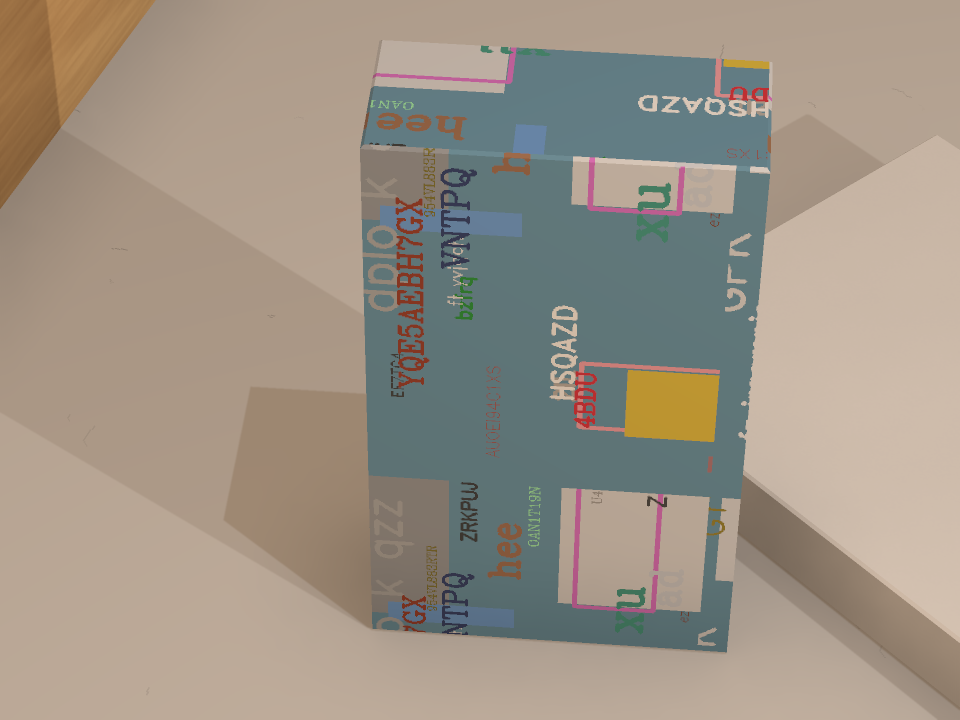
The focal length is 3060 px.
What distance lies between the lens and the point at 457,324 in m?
0.724

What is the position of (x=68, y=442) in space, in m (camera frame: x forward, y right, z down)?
(0.851, -0.115, 0.023)

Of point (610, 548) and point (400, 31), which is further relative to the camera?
point (400, 31)

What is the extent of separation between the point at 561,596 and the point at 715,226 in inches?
5.14

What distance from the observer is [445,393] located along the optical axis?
0.740 m

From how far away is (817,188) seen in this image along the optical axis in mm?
935

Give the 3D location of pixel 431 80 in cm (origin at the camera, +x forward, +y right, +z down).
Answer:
(70.8, -1.1, -6.5)

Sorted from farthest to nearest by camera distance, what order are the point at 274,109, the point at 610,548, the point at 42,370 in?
1. the point at 274,109
2. the point at 42,370
3. the point at 610,548

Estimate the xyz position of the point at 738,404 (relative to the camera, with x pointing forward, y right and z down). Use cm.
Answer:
(73.4, 6.2, 1.1)

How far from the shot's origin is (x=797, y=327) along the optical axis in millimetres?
853

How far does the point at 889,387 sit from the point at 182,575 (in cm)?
19.9

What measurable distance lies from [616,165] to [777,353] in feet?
0.560

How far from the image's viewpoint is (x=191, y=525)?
82.8 cm

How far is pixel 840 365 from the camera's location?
2.761ft

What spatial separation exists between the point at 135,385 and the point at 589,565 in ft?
0.532

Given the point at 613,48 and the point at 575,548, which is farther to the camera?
the point at 613,48

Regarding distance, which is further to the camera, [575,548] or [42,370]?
[42,370]

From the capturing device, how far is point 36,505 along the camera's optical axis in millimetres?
833

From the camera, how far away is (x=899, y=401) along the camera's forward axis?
831 mm

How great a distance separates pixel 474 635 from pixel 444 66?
164 millimetres

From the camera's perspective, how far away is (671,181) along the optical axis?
0.689m

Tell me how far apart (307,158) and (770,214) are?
144mm

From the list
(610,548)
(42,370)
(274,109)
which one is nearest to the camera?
(610,548)
